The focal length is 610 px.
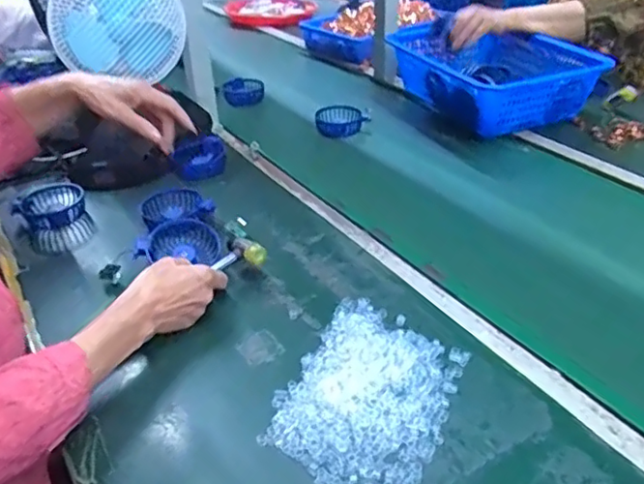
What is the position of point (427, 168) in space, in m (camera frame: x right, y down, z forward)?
(0.194, -0.134, 1.108)

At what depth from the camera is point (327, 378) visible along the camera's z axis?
59.8 centimetres

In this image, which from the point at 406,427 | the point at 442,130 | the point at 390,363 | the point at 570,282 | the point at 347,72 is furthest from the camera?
the point at 347,72

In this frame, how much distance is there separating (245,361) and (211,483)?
5.64 inches

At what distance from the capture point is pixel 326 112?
3.665 feet

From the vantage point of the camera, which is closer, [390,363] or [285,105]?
[390,363]

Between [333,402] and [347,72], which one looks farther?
[347,72]

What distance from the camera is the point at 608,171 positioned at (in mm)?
956

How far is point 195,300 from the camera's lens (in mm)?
673

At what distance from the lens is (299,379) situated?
2.026ft

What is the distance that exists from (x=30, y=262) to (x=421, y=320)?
1.737 feet

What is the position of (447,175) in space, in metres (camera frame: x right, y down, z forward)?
(0.227, -0.120, 1.098)

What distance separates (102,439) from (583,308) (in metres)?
0.75

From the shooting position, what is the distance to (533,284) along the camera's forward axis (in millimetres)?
1025

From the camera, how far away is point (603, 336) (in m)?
0.95

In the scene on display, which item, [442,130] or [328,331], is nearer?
[328,331]

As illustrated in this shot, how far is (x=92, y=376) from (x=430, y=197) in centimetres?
70.3

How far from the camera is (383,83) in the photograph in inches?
52.71

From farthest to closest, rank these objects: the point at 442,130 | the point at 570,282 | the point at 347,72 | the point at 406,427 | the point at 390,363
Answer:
the point at 347,72 > the point at 442,130 > the point at 570,282 > the point at 390,363 > the point at 406,427

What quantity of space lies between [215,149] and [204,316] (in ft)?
1.25

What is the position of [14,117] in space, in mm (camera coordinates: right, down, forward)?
(-403, -163, 796)

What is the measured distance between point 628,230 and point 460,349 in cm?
44.2

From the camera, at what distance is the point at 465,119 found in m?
1.08
